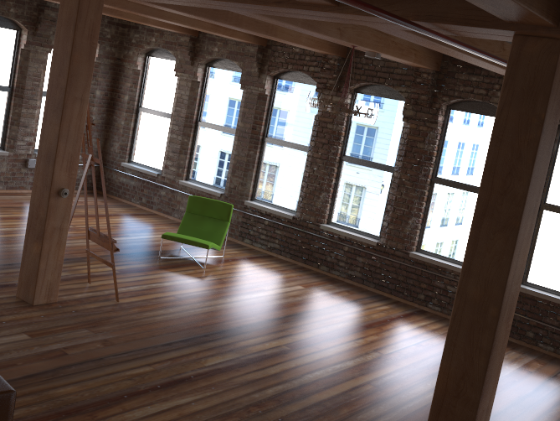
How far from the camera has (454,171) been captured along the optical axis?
32.6ft

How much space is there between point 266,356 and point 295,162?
474cm

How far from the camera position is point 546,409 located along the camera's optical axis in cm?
723

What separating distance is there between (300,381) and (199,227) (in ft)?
13.9

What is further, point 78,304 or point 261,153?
point 261,153

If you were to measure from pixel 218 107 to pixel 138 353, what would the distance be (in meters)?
6.46

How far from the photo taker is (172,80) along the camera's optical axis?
1292cm

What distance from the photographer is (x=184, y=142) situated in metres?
12.6

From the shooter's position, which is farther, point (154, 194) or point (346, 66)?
point (154, 194)

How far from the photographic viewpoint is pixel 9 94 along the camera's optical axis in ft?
39.4

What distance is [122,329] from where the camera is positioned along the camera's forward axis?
711cm

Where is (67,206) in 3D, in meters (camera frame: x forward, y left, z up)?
(7.27, 2.10, 0.04)

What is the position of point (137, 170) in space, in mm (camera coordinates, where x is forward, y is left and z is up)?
(13190, 2549, 713)

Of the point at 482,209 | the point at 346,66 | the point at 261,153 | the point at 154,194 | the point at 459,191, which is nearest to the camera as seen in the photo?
the point at 482,209

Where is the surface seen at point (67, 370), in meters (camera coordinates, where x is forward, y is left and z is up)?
(5.97, 1.71, -1.28)

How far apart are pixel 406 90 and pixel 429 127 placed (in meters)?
0.60

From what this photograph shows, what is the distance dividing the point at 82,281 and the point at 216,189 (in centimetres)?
430

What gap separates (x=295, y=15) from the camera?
5644 mm

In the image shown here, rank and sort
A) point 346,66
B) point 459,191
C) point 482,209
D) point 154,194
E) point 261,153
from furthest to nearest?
point 154,194 > point 261,153 > point 346,66 > point 459,191 > point 482,209

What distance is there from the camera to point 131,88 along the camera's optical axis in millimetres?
13307

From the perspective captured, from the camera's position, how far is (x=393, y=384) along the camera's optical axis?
7083 mm

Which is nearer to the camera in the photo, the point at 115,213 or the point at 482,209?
the point at 482,209

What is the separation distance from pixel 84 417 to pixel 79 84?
10.6 ft
